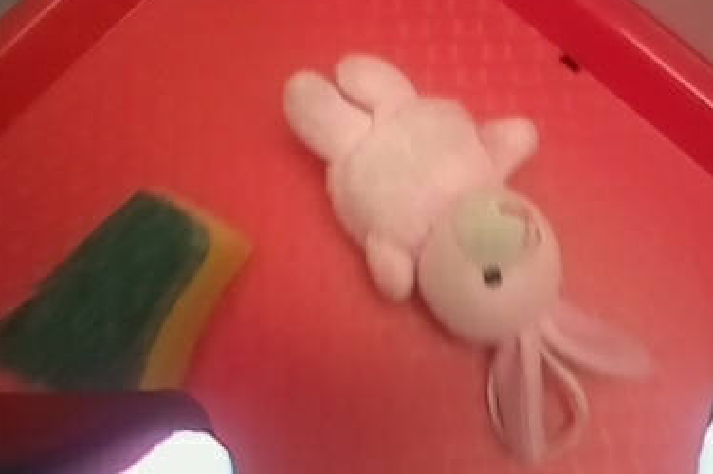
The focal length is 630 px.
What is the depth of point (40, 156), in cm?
18.3
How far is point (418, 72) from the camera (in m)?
0.191
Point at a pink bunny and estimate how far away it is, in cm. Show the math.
Pixel: (423, 200)
Endpoints: (377, 59), (575, 439)
Span in the image = sqrt((575 - 377)^2 + (439 - 59)^2) = 428 px
Physical span ≈ 11.4 cm
Depth = focal length * physical span / span in the image = 630 * 11.4 / 428 = 16.8 cm
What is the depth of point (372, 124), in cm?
15.8
